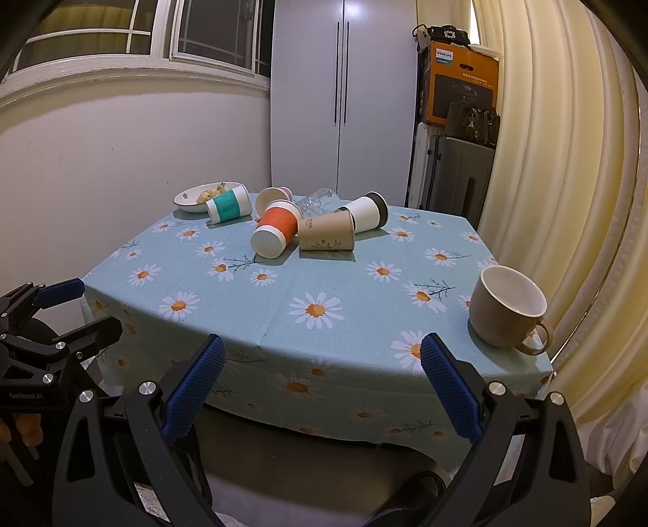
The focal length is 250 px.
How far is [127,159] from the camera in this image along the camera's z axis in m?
0.584

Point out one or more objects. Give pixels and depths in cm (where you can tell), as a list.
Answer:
- daisy-print cloth [324, 284]: 34.3 cm
- clear glass [317, 202]
- tan mug [507, 307]: 19.9 cm
- brown paper cup [327, 231]: 38.4 cm
- teal-sleeved cup [229, 205]: 49.2 cm
- pink-based cup [270, 197]

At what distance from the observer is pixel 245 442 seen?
482mm

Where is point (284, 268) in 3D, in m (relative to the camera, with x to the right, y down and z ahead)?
(-0.055, -0.002, 0.375)

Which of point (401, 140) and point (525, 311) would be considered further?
point (401, 140)

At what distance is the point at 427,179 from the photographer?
50.24 inches

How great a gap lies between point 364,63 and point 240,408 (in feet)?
6.000

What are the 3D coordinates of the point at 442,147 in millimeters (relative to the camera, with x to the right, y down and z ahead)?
(604, -606, 1027)

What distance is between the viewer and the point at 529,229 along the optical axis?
0.802 m

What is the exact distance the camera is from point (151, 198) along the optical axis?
2.452 feet

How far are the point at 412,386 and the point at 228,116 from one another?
1414 mm

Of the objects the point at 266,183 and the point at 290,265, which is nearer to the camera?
the point at 290,265

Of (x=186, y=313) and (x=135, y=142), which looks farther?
(x=135, y=142)

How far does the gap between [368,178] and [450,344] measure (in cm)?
156.7

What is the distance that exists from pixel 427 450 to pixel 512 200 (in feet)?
3.733

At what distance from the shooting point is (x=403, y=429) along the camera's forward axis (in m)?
0.291

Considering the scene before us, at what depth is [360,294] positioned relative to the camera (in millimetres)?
327

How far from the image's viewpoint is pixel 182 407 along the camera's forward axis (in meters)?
0.067
